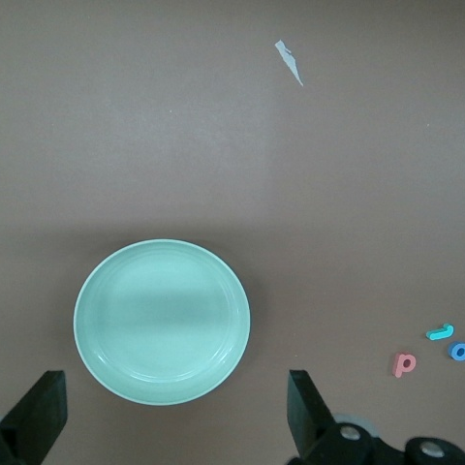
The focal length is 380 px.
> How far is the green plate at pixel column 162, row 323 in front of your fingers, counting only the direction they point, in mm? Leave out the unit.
275
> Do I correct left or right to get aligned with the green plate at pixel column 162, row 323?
left
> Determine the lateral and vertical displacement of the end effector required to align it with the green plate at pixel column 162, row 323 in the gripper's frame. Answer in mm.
37 to the left, 64 down
